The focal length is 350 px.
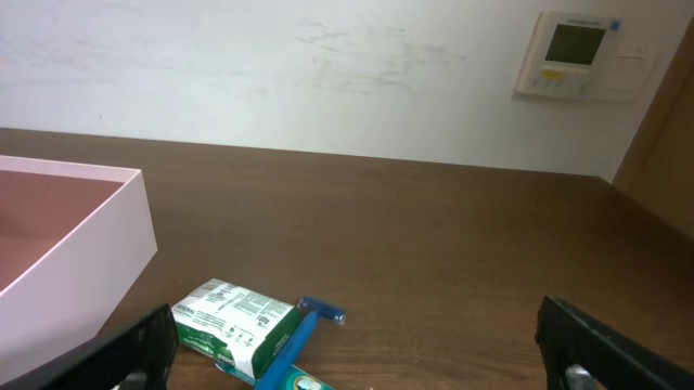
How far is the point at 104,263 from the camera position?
0.907 feet

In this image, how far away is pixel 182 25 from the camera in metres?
0.516

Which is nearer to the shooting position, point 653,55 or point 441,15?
point 441,15

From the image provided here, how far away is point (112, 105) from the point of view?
0.569 m

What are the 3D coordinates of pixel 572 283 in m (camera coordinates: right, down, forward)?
(0.255, 0.100, 0.390)

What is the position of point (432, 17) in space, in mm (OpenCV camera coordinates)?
(133, -264, 525)

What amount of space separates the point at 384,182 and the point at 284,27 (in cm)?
27.8

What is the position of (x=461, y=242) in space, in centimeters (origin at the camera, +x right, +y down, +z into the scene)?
(14.6, 6.0, 43.5)

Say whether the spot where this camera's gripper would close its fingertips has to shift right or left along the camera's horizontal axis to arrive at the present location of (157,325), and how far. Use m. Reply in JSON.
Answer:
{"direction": "left", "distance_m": 0.043}

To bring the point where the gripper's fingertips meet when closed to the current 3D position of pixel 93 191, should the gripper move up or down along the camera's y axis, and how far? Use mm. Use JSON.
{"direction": "up", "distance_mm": 37}

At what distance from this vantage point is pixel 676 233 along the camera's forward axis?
1.701ft

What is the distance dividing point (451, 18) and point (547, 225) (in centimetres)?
33.5

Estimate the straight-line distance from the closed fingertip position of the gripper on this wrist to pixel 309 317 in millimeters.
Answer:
194

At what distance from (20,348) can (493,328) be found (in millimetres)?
346

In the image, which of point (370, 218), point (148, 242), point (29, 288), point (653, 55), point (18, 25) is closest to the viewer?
point (29, 288)

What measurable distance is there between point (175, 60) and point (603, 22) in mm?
659

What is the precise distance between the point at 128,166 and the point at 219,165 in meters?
0.126

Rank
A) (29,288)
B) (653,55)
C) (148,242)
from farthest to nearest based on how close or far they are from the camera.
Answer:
1. (653,55)
2. (148,242)
3. (29,288)

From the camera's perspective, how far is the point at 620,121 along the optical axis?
0.625 m

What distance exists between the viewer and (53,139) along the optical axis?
0.559 metres

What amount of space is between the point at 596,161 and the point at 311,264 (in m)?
0.609

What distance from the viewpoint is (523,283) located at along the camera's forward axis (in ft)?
1.246

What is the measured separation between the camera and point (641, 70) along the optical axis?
578 mm

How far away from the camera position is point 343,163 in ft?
1.977

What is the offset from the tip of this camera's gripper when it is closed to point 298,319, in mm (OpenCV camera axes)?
(-35, 63, 178)

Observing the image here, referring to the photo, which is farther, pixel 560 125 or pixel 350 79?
pixel 560 125

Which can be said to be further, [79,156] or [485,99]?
[485,99]
